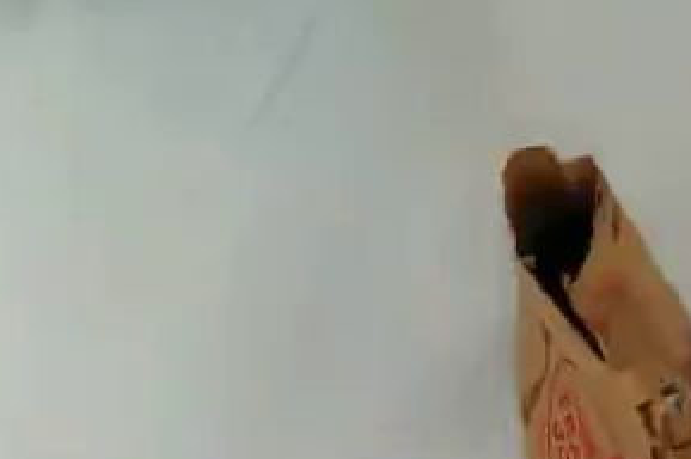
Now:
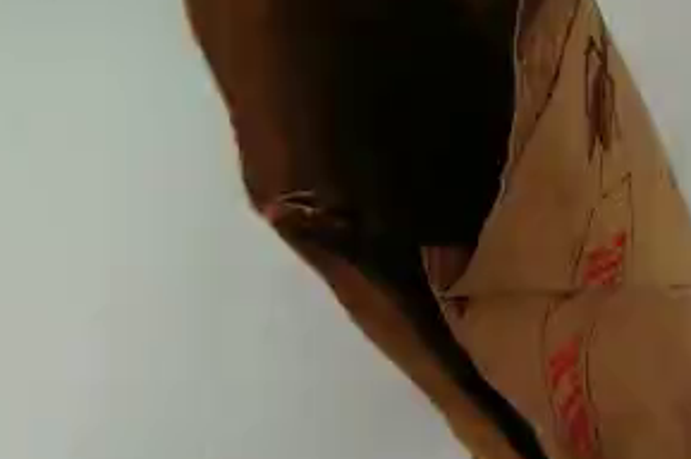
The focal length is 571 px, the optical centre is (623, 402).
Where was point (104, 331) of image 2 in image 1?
[273, 342]
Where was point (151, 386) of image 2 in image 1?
[303, 379]
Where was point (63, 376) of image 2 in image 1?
[240, 373]
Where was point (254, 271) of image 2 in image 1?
[379, 303]
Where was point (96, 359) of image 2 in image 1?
[266, 361]
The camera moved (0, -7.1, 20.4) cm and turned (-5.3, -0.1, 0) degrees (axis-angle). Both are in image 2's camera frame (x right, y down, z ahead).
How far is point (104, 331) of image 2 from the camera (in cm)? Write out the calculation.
Match in image 1: (273, 342)
Lens distortion: too large to triangulate
Depth by eye ≈ 42.2 cm
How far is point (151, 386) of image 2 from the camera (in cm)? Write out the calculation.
Match in image 1: (303, 379)
Lens distortion: small
Corrected for the turn = (303, 379) rotated by (5.3, 0.1, 0) degrees = (302, 326)
Disparity in x = 302 − 151 = 151 px
Pixels from centre = 302 − 623 = -321 px
Depth = (focal length × move right − pixels from centre × move ahead) ÷ disparity = (571 × 0 − (-321) × 20.4) ÷ 151 = (0 − (-6548.4)) ÷ 151 = 6548.4 ÷ 151 = 43.4 cm
